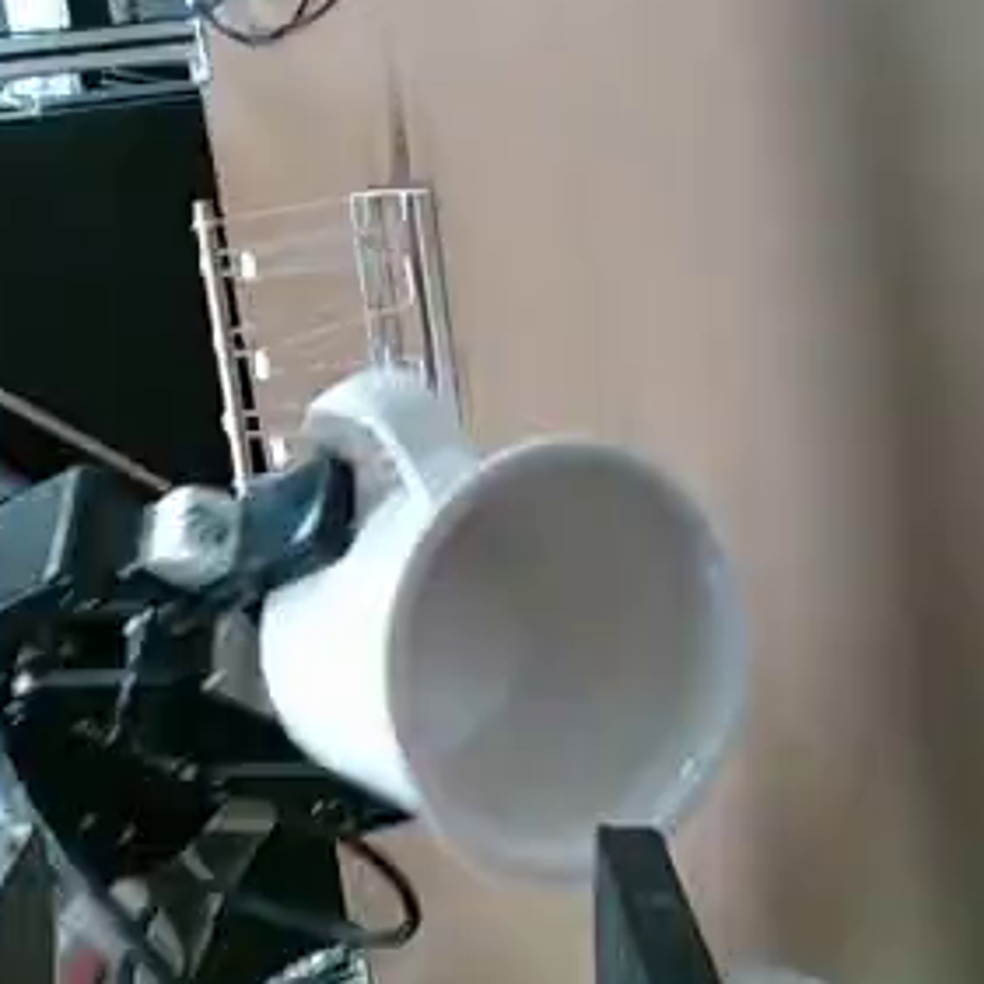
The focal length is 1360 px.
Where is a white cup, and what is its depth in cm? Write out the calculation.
Pixel: (516, 660)
Opposite edges: (315, 574), (735, 721)
Span in the image = √((735 - 315)² + (721 - 574)²) = 445 px
Real span ≈ 10.0 cm
Depth = focal length × real span / span in the image = 1360 × 10.0 / 445 = 30.6 cm
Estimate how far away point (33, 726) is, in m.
0.33
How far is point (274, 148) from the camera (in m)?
1.39
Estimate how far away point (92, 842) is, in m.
0.34
